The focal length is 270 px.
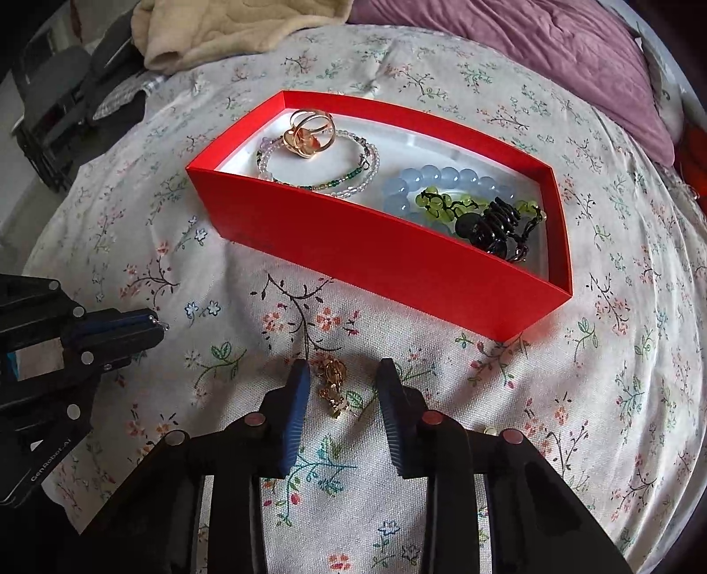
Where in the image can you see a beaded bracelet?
(353, 186)

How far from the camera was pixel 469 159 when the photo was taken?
13.1 cm

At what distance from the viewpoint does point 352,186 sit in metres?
0.12

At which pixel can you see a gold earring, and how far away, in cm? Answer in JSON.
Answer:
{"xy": [334, 384], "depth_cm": 12.2}

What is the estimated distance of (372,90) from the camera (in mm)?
222

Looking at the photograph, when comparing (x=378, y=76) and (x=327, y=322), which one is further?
(x=378, y=76)

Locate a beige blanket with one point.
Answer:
(230, 26)

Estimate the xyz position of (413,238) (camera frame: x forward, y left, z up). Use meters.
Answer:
(0.092, -0.024, 0.021)

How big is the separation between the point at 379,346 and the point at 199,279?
110mm

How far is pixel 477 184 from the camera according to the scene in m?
0.12

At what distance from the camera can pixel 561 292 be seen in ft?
0.26

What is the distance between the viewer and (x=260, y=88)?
24.2 cm

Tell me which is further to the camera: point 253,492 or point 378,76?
point 378,76

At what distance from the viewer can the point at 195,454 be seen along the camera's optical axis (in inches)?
2.42

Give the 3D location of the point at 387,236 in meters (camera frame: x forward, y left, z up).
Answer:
(0.097, -0.015, 0.023)

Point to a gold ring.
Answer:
[309, 132]

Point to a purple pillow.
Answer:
(530,39)

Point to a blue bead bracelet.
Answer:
(446, 176)

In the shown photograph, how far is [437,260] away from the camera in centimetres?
9.6

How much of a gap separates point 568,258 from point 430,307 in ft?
0.23

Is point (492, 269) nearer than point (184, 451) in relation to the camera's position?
No

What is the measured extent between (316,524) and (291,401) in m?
0.07

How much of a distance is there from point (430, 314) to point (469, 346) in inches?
1.05
